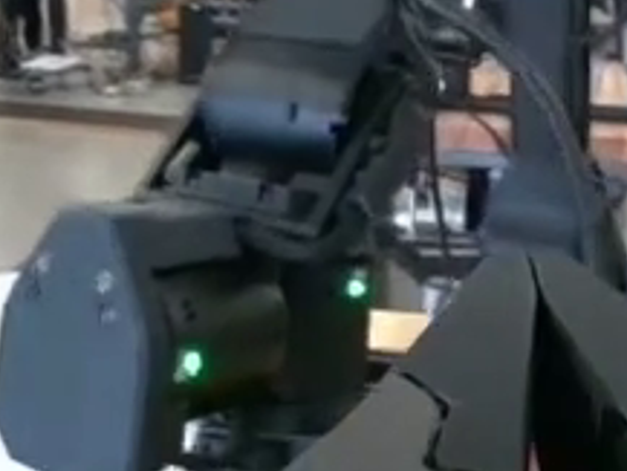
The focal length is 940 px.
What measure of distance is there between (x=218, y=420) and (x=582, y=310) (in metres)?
0.219

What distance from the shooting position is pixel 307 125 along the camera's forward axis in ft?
0.966

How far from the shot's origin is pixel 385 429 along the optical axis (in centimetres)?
6.6

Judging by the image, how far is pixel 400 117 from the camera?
312 millimetres

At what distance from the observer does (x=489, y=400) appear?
70 mm

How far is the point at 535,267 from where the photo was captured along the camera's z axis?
0.098 meters

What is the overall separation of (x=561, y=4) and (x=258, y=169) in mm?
152

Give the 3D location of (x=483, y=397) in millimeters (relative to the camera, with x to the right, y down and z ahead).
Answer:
(13, 12, 70)

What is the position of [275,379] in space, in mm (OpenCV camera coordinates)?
(-10, 43, 293)

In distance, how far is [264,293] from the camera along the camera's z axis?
289 mm

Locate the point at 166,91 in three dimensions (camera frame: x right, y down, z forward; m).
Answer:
(-0.811, -0.824, 5.419)

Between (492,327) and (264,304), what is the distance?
20.7 cm

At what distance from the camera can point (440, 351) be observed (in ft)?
0.257

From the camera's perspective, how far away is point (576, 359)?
3.11 inches

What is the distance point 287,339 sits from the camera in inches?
11.55
